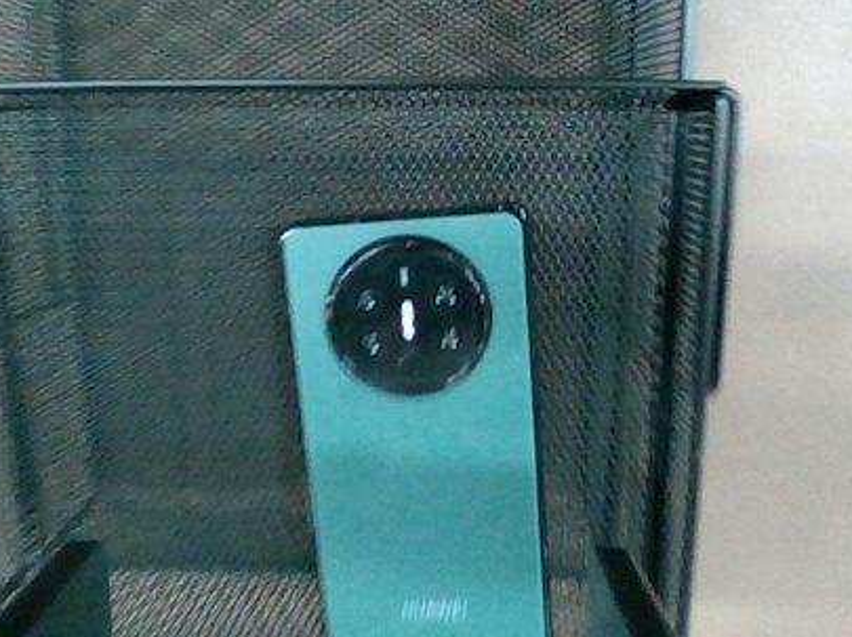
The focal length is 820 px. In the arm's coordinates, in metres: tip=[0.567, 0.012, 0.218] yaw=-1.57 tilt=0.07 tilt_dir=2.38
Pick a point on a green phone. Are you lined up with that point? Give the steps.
Green phone: at (415, 457)
Going straight down, the gripper lands at: (383, 426)
Gap right in the picture ≈ 0.009 m
Gap up in the picture ≈ -0.010 m
Picture right, in the arm's axes = (cos(yaw), sin(yaw)) = (cos(-1.57), sin(-1.57)) = (0.001, -1.000)
Picture up, in the arm's axes = (-sin(yaw), cos(yaw)) = (1.000, 0.001)
Move = gap right × picture right + gap up × picture up = 0.009 × (0.001, -1.000) + (-0.010) × (1.000, 0.001) = (-0.010, -0.009) m
Goal = tip + move = (0.567, 0.012) + (-0.010, -0.009) = (0.557, 0.003) m
Length of the move = √((-0.010)² + (-0.009)²) = 0.013 m
Lined up (within 0.02 m)? 0.013 < 0.02, so yes
